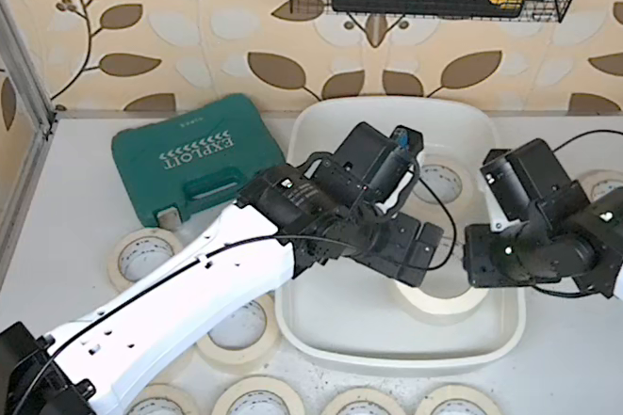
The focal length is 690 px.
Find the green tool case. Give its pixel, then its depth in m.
(159, 163), 1.108 m
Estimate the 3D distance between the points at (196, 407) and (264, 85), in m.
0.58
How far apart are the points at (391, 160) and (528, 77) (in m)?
0.69
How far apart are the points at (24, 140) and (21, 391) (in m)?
0.88
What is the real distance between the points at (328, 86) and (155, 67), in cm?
29.9
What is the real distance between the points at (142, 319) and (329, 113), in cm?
70.5
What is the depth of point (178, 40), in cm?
114.7
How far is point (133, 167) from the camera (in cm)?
111.3
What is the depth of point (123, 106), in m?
1.27
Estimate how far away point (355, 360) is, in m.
0.85
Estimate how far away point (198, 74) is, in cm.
120.0
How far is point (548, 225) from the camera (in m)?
0.60
